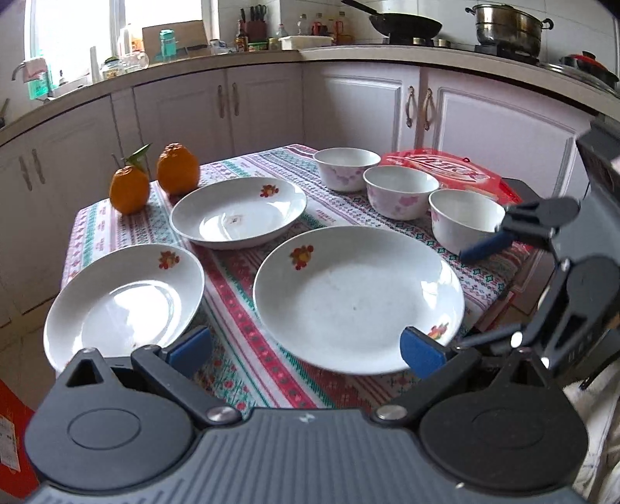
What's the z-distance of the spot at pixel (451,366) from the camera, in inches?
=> 3.2 in
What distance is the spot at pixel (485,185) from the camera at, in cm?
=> 53.7 cm
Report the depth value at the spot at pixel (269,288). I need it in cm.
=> 24.8 cm
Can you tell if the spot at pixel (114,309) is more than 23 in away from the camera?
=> no
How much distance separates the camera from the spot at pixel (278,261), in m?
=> 0.274 m
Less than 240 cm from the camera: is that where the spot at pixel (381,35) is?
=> yes
